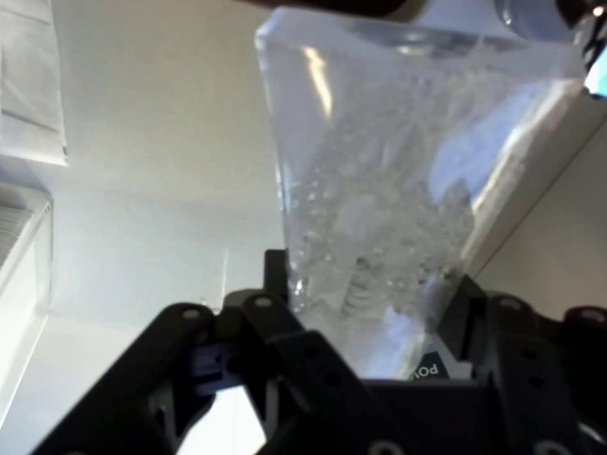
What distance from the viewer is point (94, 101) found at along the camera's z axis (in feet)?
0.615

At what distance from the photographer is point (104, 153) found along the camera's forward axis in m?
0.205

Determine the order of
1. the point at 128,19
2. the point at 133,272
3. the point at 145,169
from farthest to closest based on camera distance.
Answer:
the point at 133,272
the point at 145,169
the point at 128,19

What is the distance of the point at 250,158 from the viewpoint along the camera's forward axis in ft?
0.698

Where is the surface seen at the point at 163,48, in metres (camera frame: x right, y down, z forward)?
(-0.054, -0.069, 0.176)

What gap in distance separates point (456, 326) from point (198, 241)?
0.485ft

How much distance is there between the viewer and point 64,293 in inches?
10.49

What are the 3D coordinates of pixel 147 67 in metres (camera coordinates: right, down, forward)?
(-0.062, -0.063, 0.180)

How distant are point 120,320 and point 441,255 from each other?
0.217 m

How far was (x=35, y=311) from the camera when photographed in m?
0.256

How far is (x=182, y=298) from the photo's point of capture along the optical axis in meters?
0.276

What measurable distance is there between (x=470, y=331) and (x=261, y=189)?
12.3 cm

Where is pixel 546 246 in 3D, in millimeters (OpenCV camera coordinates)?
(116, 9, 232)

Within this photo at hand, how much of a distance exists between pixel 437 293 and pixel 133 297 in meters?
0.189

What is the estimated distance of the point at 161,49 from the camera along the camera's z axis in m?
0.177

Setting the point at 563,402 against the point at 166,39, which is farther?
the point at 166,39

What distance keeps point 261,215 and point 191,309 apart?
0.409 ft

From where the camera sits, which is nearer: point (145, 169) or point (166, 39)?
point (166, 39)

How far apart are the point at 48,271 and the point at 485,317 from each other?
0.745 ft

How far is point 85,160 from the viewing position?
20.6 cm

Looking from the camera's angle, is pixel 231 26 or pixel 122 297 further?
pixel 122 297

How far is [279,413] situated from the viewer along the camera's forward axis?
102mm

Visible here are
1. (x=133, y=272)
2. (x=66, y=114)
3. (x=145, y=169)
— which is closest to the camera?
(x=66, y=114)
